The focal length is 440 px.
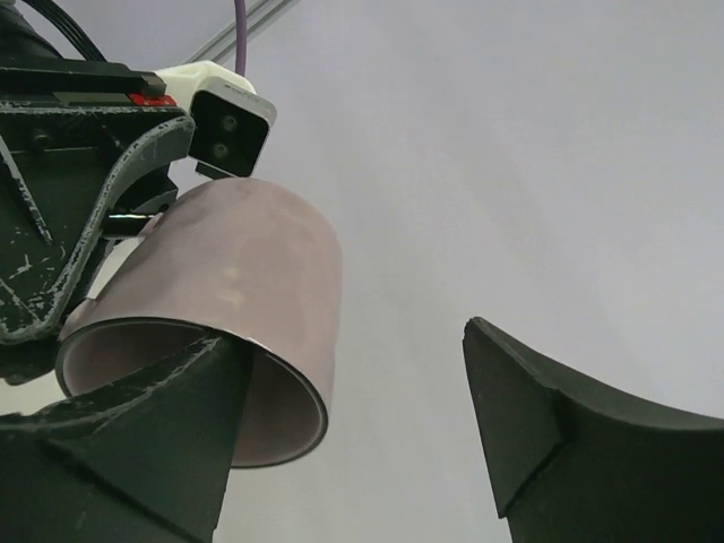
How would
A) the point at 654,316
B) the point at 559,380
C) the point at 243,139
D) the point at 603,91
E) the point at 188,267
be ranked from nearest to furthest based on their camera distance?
1. the point at 559,380
2. the point at 188,267
3. the point at 243,139
4. the point at 654,316
5. the point at 603,91

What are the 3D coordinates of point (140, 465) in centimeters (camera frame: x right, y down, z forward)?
(-3.8, 3.2, 7.4)

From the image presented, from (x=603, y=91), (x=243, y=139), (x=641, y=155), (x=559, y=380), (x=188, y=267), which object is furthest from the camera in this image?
(x=603, y=91)

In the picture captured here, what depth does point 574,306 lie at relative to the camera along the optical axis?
0.482m

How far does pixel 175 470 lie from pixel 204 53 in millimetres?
869

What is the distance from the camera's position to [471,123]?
1.904 feet

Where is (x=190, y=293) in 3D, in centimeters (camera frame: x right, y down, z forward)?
(-5.0, 0.5, 12.7)

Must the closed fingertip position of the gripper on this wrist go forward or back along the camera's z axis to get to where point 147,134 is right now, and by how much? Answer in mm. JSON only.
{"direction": "forward", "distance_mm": 29}

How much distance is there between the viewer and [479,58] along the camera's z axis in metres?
0.597

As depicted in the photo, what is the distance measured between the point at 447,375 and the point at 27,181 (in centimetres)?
45.1

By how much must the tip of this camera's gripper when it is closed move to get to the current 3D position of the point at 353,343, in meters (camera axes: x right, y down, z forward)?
(-0.012, 0.072, 0.426)

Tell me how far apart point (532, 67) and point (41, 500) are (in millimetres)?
643

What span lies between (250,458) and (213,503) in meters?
0.055

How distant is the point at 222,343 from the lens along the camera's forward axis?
0.386 ft

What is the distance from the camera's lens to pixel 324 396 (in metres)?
0.139

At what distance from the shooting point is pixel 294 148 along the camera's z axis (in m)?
0.692

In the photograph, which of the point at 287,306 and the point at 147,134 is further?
the point at 147,134

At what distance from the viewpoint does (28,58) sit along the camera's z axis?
167 mm

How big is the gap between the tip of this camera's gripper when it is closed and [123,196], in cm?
13.1

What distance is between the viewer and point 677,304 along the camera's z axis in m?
0.444

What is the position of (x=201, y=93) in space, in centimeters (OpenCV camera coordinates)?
(-8.4, -9.4, 22.6)

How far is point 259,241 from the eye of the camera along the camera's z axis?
150 millimetres

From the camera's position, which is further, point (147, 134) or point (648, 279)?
point (648, 279)

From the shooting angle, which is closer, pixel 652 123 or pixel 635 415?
pixel 635 415

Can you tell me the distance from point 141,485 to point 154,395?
0.016m

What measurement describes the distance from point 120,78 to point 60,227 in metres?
0.079

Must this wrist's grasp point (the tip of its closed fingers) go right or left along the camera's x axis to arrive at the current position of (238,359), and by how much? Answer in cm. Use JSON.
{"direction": "left", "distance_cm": 3.6}
